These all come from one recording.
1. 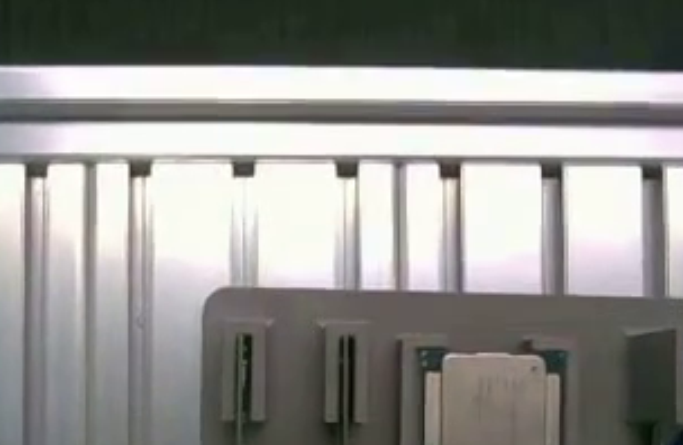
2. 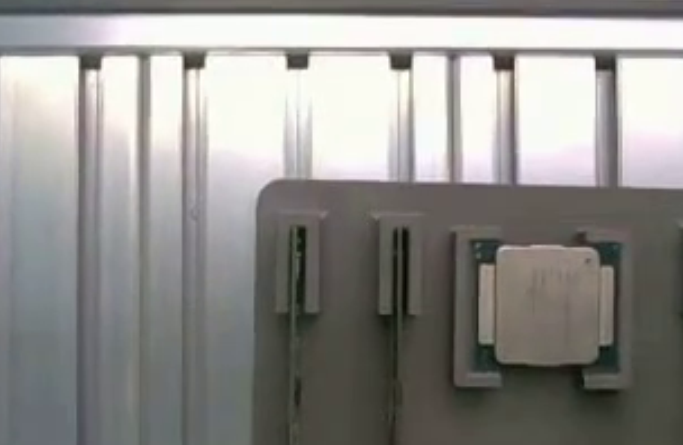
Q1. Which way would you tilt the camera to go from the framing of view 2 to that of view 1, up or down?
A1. up

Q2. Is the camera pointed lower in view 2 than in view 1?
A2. yes

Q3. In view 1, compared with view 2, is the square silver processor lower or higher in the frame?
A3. lower

